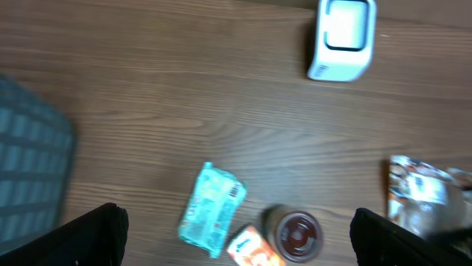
Do the jaws appear to the left of the dark red lid? Answer in JSON. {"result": true}
Should the robot move its gripper left or right to line up with the teal packet? Answer in JSON. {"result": "left"}
is the dark red lid down or up from the teal packet in the frame
Answer in JSON. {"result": "down"}
